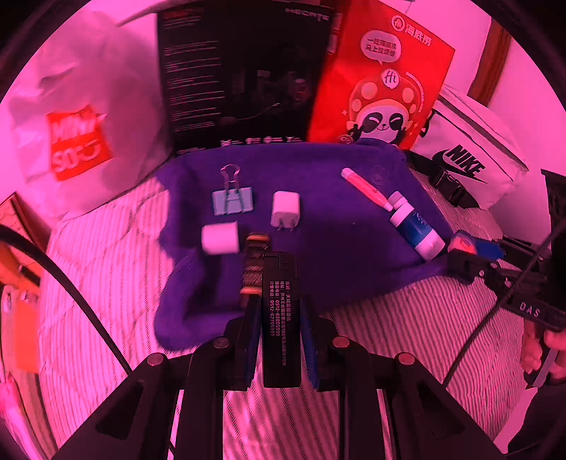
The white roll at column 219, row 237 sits 0.190 m from the camera.
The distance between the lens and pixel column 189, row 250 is 0.173 m.
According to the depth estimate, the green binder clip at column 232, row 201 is 0.230 m from the camera.
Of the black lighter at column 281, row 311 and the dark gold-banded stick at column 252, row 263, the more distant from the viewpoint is the dark gold-banded stick.
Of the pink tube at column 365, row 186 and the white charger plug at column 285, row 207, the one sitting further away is the pink tube.
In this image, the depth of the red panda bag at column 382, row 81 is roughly 0.223 m.
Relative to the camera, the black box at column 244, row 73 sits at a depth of 0.202 m.
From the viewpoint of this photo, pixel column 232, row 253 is 0.210 m away.
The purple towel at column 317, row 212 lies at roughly 0.252 m from the camera.
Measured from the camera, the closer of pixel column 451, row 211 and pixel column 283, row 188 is pixel column 283, row 188.
